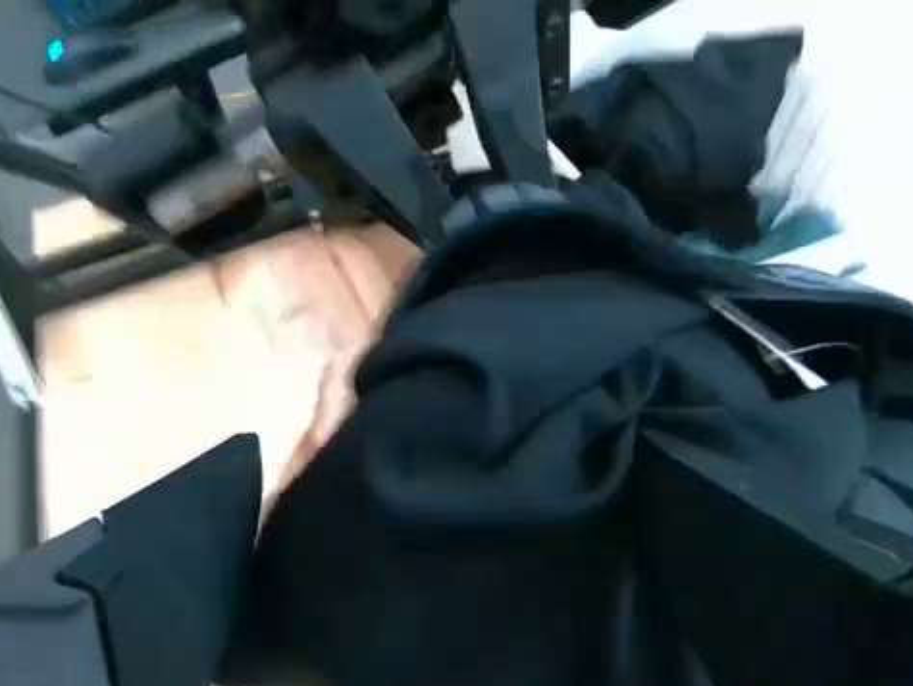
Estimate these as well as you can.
Is the black cloth seen at [661, 124] left or right of the robot hand?
Answer: Right
For alignment with the black cloth seen at [661, 124], how much vertical motion in the tool frame does the gripper need?
Answer: 50 mm up
I want to know how far the black cloth seen at [661, 124] is from the camera.
Answer: 437 mm
